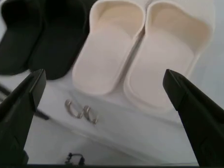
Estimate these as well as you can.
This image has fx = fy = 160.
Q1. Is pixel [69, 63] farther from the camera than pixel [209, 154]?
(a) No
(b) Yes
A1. b

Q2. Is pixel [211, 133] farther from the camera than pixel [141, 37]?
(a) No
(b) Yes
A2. a

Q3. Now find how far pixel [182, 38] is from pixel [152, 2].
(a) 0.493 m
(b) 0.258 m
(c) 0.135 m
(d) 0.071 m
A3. d

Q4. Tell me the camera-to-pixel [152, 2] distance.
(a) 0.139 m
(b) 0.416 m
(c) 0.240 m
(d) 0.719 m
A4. c

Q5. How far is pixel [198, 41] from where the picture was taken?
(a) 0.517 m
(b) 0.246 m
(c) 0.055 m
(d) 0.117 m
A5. b

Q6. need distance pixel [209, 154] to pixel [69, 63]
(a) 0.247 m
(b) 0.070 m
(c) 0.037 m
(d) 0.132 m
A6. a

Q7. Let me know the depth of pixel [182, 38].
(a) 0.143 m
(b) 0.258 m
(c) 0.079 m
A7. b

